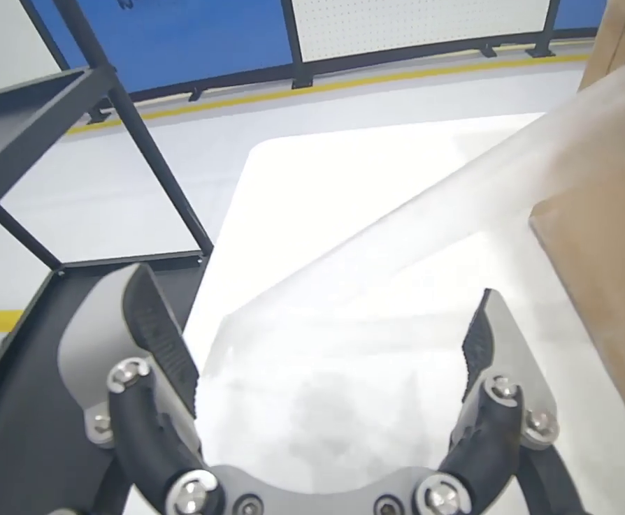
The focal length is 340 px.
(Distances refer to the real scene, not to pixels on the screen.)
Question: Say how far point <532, 369> is from point <53, 179>.
Answer: 2417 millimeters

Question: between point <71, 205> and point <282, 248> which is further from camera
Answer: point <71, 205>

Question: what depth is point <53, 179> at
Answer: 1894 millimeters

Question: At what distance from the camera does point <532, 369> appear?
Answer: 87 millimeters

Question: Identify the one closer to the camera: point <297, 228> or point <390, 418>.
Answer: point <390, 418>

Question: How far does the camera sit from point <31, 129>?
Answer: 312 millimeters

